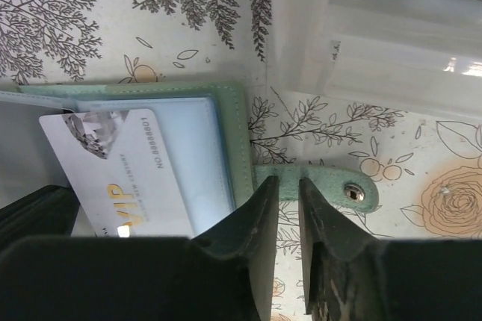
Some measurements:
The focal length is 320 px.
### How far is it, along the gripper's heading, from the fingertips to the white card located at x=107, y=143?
0.8 cm.

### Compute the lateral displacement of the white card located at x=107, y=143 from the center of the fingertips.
Left: 7.8 cm.

